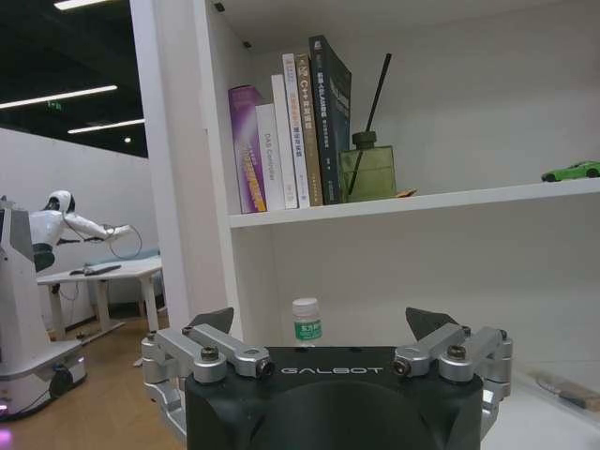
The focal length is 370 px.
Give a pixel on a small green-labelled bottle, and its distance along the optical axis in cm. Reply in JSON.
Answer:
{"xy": [307, 320], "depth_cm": 55.4}

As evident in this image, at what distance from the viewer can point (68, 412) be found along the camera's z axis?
223.0 cm

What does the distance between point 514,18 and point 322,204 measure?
0.512m

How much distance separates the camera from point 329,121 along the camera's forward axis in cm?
56.1

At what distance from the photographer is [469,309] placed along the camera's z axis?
28.60 inches

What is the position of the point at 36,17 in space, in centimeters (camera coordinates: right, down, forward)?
(-297.3, -239.2, 412.3)

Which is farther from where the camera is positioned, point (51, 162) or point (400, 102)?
point (51, 162)

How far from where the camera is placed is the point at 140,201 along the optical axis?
17.432ft

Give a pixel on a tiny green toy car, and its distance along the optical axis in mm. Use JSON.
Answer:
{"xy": [572, 171], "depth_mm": 511}

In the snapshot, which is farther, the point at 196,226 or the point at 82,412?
the point at 82,412

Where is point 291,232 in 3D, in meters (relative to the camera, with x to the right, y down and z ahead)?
(-0.021, 0.004, 0.772)

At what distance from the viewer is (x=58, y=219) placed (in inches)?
103.91

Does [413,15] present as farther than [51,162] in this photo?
No

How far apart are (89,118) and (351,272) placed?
22.820ft

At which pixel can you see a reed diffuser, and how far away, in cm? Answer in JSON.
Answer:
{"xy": [367, 169], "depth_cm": 61.5}

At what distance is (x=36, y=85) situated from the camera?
6154mm

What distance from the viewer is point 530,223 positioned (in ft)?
2.285

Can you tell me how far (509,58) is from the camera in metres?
0.680

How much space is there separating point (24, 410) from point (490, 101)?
2.851 m

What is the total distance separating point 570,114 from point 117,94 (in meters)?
7.261
